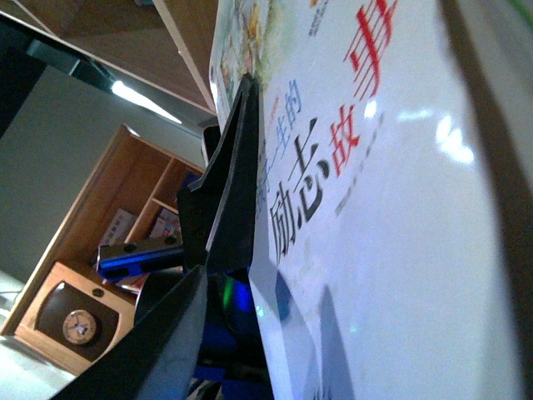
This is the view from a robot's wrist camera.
### Say the depth of the printed cover located at (400, 209).
0.071 meters.

### Looking at the wrist feed, should the fingers be moved up or down to point at the printed cover located at (400, 209)?
Up.

### To grab the printed cover located at (400, 209), do I steer left or right?
Right.

